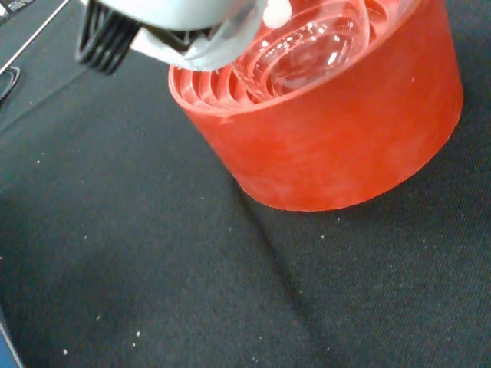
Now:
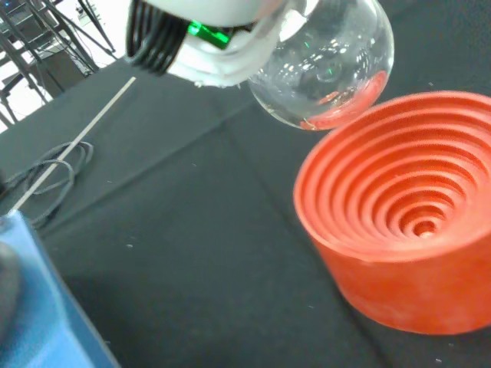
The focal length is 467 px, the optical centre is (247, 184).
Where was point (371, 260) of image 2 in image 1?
[229, 114]
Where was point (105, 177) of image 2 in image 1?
[27, 99]
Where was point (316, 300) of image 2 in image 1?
[210, 191]
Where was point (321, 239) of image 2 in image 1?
[186, 104]
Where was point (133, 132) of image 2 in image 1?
[61, 52]
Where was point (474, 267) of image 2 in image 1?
[345, 112]
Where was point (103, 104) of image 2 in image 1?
[39, 30]
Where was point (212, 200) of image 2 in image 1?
[125, 107]
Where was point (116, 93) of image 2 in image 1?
[53, 17]
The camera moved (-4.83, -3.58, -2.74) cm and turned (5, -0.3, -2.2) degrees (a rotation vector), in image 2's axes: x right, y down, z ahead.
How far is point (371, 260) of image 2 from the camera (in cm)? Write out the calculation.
Match in image 1: (229, 114)
Lens distortion: small
Corrected for the turn = (229, 114) rotated by (-5, 0.3, 2.2) degrees = (234, 155)
Parallax in x = 234 − 371 = -137 px
Pixels from centre = 234 − 247 = -13 px
Depth = (focal length × move right − pixels from centre × move ahead) ÷ parallax = (467 × (-4.83) − (-13) × (-2.74)) ÷ (-137) = (-2255.61 − 35.62) ÷ (-137) = -2291.23 ÷ (-137) = 16.7 cm
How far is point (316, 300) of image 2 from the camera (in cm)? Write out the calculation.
Match in image 1: (210, 191)
Lens distortion: small
Corrected for the turn = (210, 191) rotated by (-5, 0.3, 2.2) degrees = (211, 231)
Parallax in x = 211 − 316 = -105 px
Pixels from centre = 211 − 247 = -36 px
Depth = (focal length × move right − pixels from centre × move ahead) ÷ parallax = (467 × (-4.83) − (-36) × (-2.74)) ÷ (-105) = (-2255.61 − 98.64) ÷ (-105) = -2354.25 ÷ (-105) = 22.4 cm
